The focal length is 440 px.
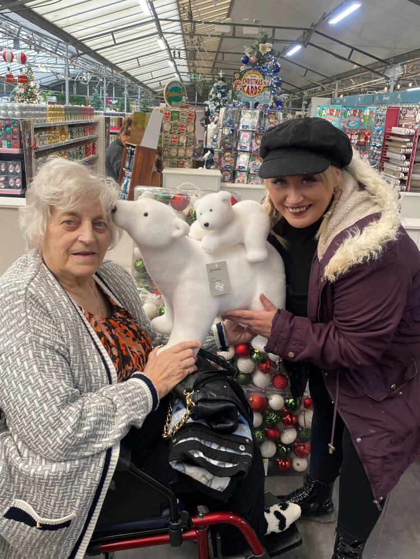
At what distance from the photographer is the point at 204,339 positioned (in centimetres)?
153

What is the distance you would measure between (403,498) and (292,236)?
160 cm

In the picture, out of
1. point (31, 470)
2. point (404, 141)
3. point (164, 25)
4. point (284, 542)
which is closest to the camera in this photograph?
point (31, 470)

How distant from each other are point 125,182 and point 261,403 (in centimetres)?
218

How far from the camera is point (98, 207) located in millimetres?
1312

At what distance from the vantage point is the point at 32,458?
107cm

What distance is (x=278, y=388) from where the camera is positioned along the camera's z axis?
2.08 metres

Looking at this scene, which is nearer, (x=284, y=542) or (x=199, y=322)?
(x=199, y=322)

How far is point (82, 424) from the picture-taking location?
43.2 inches

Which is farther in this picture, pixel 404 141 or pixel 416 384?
pixel 404 141

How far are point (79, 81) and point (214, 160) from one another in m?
20.7

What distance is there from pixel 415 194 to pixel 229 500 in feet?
14.9

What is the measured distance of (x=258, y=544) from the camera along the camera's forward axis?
1368 millimetres

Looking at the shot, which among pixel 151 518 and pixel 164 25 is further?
pixel 164 25

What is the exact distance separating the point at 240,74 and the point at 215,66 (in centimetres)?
1762

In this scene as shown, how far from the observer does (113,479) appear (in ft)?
4.02

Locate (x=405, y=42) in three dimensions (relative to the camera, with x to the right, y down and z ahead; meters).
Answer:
(4.63, -5.63, 10.53)

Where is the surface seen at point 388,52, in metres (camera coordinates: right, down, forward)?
(4.78, -6.06, 11.84)

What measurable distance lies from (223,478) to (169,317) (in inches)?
22.8

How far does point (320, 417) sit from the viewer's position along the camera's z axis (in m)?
1.77

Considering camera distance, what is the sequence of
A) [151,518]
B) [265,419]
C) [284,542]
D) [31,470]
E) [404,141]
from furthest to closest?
[404,141] → [265,419] → [284,542] → [151,518] → [31,470]

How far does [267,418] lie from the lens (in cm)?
208

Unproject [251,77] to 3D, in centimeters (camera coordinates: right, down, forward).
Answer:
(53, -258, 565)
